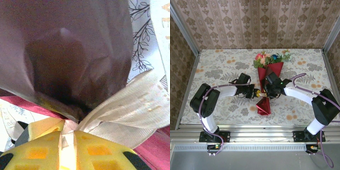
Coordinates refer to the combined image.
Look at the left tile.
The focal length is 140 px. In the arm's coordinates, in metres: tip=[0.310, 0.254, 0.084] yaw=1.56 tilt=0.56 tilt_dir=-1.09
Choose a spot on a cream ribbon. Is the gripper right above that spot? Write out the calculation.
Cream ribbon: at (129, 109)
Going straight down, the gripper lands at: (76, 123)
Offset right in the picture ≈ 0.031 m
Offset up in the picture ≈ 0.011 m
Picture right, in the arm's axes = (cos(yaw), sin(yaw)) = (cos(1.56), sin(1.56)) = (0.011, 1.000)
Picture up, in the arm's axes = (-sin(yaw), cos(yaw)) = (-1.000, 0.011)
Move = offset right * picture right + offset up * picture up = 0.031 * (0.011, 1.000) + 0.011 * (-1.000, 0.011) = (-0.011, 0.031) m
Goal = tip + move = (0.310, 0.254) + (-0.011, 0.031) = (0.299, 0.285) m
Distance to move = sqrt((-0.011)^2 + 0.031^2) = 0.033 m
Lined up (within 0.02 m)? 0.033 >= 0.02, so no
